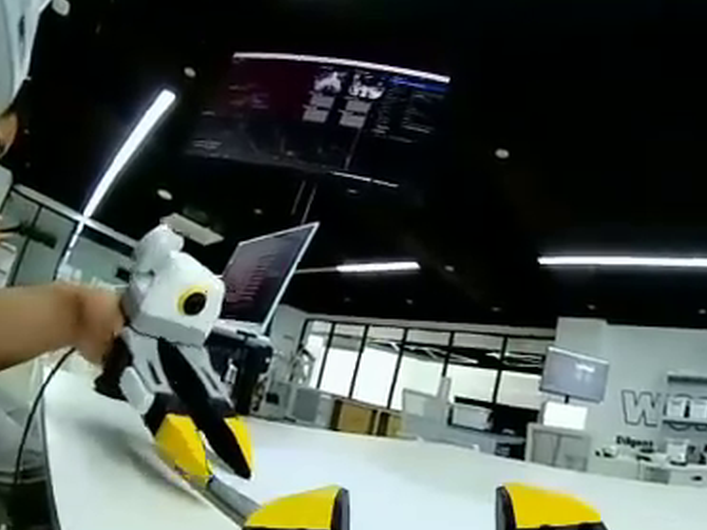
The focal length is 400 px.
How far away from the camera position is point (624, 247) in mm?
3070

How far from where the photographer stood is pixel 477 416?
4539 millimetres

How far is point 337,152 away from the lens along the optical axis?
0.864 meters

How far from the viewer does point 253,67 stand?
95.7 cm

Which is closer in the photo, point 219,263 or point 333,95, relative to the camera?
point 333,95

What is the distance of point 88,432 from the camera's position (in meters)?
0.268

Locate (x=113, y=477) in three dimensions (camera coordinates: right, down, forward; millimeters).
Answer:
(-163, 127, 198)

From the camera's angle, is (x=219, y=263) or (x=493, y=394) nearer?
(x=493, y=394)

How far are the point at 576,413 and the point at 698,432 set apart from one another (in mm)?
2496

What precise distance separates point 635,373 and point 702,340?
1042 mm

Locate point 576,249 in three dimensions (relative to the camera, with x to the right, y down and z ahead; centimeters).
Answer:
(212.0, -19.6, 341.8)

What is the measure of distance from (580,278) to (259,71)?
14.022ft

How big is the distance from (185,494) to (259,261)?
66.5 cm

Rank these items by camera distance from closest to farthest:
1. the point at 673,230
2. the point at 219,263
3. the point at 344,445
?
1. the point at 344,445
2. the point at 673,230
3. the point at 219,263

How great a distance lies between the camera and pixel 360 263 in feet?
17.070

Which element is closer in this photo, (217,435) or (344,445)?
(217,435)

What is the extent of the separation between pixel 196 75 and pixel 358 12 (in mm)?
1387

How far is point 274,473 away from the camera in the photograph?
283mm

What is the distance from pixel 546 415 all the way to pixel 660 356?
263.3 cm

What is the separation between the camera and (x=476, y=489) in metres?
0.472

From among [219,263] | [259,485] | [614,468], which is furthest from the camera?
[219,263]

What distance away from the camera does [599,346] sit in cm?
464.3

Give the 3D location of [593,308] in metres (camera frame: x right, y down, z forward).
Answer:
(3.158, 0.516, 4.587)
